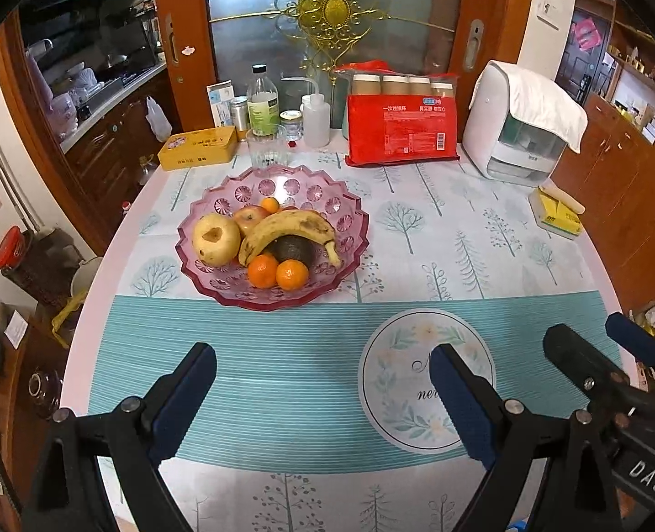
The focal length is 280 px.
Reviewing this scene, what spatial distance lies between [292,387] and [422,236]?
327mm

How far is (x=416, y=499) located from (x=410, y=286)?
0.306 metres

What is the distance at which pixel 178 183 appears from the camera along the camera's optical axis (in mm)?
545

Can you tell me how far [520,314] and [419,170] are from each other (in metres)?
0.379

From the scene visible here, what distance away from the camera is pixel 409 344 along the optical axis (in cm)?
36.1

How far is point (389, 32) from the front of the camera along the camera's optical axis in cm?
49.4

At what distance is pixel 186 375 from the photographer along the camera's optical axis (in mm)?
84

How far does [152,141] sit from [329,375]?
1855 mm

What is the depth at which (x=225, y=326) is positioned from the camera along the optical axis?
0.364 metres

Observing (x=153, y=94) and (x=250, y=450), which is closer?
(x=250, y=450)

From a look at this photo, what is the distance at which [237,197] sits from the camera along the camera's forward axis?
0.453m

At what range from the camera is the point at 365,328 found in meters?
0.373

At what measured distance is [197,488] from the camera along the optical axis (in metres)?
0.231

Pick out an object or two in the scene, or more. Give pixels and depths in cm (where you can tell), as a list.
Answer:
- pink glass bowl (322, 193)
- tablecloth (275, 347): 35.1 cm
- empty glass (269, 146)
- yellow tin (198, 146): 54.9 cm
- clear bottle (263, 102)
- yellow tissue pack (557, 212): 47.6 cm

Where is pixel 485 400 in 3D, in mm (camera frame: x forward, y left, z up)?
(72, -51, -42)

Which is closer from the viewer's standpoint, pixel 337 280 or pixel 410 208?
pixel 337 280

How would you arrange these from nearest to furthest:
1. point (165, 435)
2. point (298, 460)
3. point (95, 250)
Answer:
1. point (165, 435)
2. point (298, 460)
3. point (95, 250)

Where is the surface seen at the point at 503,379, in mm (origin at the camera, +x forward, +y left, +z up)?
(327, -258, -164)
